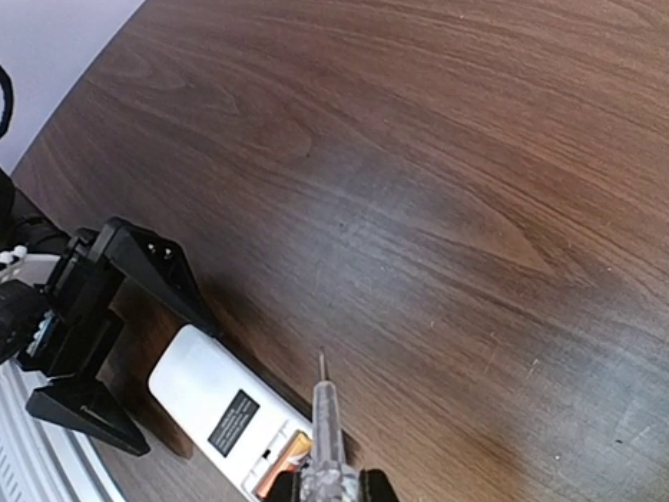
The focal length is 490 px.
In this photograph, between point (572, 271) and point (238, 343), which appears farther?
point (238, 343)

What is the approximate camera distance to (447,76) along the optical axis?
0.993ft

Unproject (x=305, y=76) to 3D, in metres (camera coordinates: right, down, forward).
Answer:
(-0.022, -0.135, 0.361)

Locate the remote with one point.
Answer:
(222, 412)

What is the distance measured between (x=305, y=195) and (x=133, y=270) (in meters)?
0.12

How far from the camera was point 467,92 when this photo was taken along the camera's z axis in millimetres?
291

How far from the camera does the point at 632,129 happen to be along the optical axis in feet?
0.77

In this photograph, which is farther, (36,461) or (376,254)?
(36,461)

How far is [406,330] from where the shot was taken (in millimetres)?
250

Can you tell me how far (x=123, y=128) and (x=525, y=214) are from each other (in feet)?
1.29

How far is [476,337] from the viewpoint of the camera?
23.2 cm

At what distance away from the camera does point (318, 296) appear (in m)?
0.28

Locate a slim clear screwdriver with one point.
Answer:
(325, 429)

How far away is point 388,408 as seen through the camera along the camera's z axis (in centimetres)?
23.7

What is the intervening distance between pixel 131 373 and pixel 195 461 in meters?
0.09

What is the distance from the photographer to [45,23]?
20.94 inches

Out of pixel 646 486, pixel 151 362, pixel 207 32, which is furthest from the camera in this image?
pixel 207 32

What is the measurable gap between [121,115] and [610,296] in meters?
0.47

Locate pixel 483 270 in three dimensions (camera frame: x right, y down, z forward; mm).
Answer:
(77, 10, 244)
